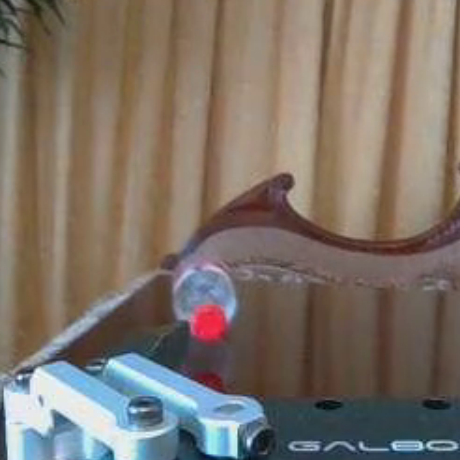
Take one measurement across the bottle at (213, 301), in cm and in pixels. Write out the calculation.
True size ≈ 6.1 cm
Edge pixels: (172, 301), (236, 301)
Size in the image = 236 - 172 = 64 px
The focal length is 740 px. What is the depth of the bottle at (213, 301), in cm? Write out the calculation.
Distance from the camera = focal length * true size / size in the image = 740 * 6.1 / 64 = 70.5 cm
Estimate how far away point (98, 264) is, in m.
2.704
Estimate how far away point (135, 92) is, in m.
2.683
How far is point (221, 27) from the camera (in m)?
2.685
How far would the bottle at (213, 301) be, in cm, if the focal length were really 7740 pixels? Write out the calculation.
Distance from the camera = focal length * true size / size in the image = 7740 * 6.1 / 64 = 737.7 cm
